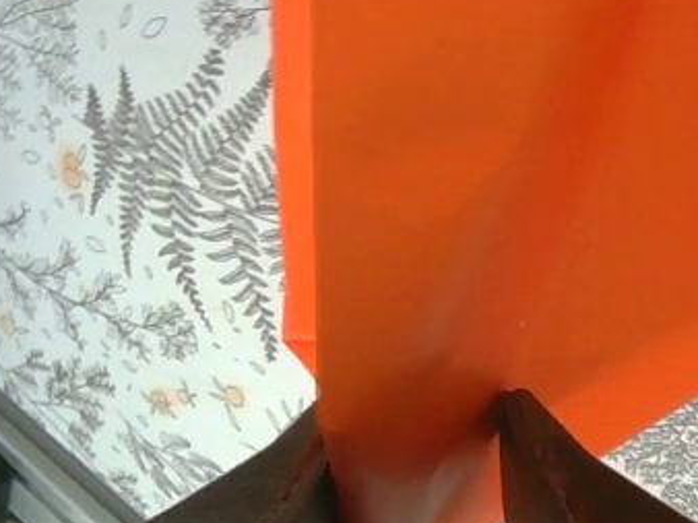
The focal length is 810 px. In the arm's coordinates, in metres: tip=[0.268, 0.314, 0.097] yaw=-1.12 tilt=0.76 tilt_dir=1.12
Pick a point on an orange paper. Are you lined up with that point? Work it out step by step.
Orange paper: pixel (637, 75)
Going straight down, the gripper lands at: (591, 291)
Gap right in the image ≈ 0.021 m
Gap up in the image ≈ 0.057 m
Image right, in the arm's axes = (cos(yaw), sin(yaw)) = (cos(-1.12), sin(-1.12)) = (0.436, -0.900)
Image up, in the arm's axes = (-sin(yaw), cos(yaw)) = (0.900, 0.436)
Move = gap right × image right + gap up × image up = 0.021 × (0.436, -0.900) + 0.057 × (0.900, 0.436) = (0.060, 0.006) m
Goal = tip + move = (0.268, 0.314) + (0.060, 0.006) = (0.328, 0.320) m
Distance to move = √(0.060² + 0.006²) = 0.060 m
Lined up (within 0.02 m)? 0.060 ≥ 0.02, so no
